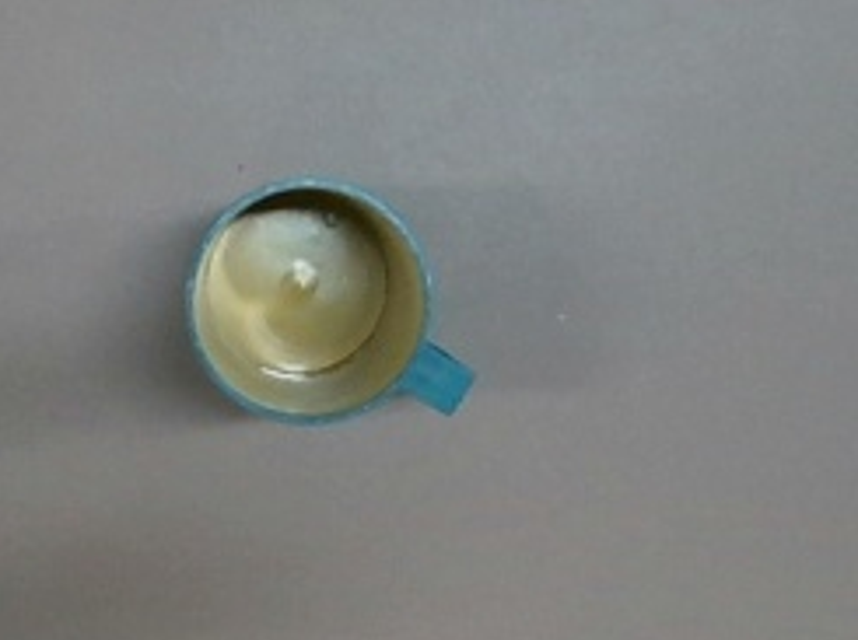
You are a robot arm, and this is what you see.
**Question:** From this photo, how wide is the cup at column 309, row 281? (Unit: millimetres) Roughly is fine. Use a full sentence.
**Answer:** The span of the cup at column 309, row 281 from edge to edge is 95 millimetres.

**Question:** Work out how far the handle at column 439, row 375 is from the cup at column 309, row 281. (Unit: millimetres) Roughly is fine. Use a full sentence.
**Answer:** The segment joining the handle at column 439, row 375 and the cup at column 309, row 281 has a length of 64 millimetres.

